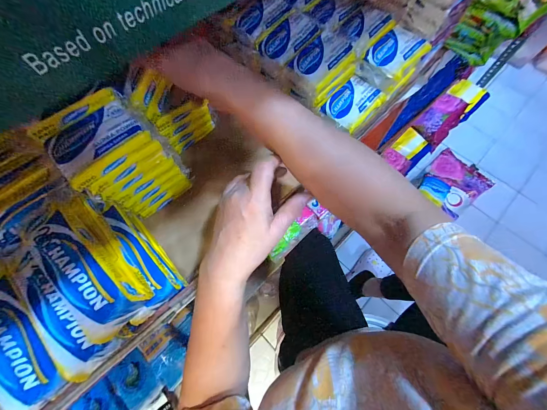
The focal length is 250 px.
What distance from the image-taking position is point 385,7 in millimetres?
362

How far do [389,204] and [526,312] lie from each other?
0.369 ft

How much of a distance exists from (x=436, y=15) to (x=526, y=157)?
1357mm

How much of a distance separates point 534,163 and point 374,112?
4.499ft

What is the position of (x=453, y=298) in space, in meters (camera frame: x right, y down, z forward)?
(0.127, 0.067, 0.175)

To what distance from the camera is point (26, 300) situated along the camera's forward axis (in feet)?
0.80

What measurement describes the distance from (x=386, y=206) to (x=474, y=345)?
11.6cm

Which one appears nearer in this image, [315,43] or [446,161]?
[315,43]

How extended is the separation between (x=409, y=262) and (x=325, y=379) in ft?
0.51

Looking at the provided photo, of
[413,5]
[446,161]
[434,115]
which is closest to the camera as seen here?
[413,5]

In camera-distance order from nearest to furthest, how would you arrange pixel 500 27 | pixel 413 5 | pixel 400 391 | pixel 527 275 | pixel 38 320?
pixel 527 275
pixel 400 391
pixel 38 320
pixel 413 5
pixel 500 27

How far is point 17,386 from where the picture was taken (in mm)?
218

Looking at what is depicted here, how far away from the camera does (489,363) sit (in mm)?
157

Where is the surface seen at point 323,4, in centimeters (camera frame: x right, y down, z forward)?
(7.6, -30.7, 37.9)

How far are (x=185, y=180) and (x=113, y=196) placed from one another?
0.09 m

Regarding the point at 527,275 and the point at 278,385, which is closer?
the point at 527,275

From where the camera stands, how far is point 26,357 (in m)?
0.23

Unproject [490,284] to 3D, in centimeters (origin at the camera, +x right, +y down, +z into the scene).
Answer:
(14.7, 5.4, 16.8)

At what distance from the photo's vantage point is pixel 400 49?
34.5cm

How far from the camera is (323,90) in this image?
0.34 metres

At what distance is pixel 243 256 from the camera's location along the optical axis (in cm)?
25.0

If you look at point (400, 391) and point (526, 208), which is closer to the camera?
point (400, 391)

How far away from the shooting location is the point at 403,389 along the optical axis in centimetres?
20.3
